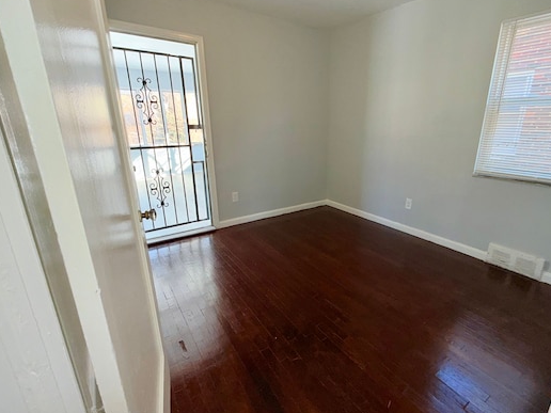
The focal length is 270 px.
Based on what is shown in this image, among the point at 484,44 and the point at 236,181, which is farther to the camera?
the point at 236,181

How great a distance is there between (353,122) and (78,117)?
355 centimetres

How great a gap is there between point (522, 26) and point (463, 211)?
1.61 meters

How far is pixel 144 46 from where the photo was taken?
308cm

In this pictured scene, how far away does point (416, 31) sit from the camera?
2687mm

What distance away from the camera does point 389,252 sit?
2.73 metres

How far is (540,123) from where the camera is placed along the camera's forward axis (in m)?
1.96

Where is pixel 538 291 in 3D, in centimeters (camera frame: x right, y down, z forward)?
(213, 69, 199)

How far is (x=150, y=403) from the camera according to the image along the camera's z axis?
0.97 metres

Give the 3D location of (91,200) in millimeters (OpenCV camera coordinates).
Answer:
(-352, -13, 565)

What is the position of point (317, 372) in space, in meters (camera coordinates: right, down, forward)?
(0.24, 0.90, 1.45)

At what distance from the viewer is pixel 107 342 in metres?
0.55

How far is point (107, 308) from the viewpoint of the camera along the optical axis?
1.83 feet

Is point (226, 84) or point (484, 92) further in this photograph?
point (226, 84)

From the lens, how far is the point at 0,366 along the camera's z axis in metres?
0.50

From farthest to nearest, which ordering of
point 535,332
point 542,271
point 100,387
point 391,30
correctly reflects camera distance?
1. point 391,30
2. point 542,271
3. point 535,332
4. point 100,387

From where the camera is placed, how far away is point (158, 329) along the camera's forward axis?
1.44 m

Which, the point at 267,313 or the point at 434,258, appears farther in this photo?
the point at 434,258

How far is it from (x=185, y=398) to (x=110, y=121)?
129 centimetres

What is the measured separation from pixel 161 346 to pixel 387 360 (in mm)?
1220

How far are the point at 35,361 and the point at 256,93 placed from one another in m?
3.33

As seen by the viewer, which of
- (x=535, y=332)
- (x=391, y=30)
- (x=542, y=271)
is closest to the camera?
(x=535, y=332)

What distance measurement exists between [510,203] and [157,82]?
3762mm
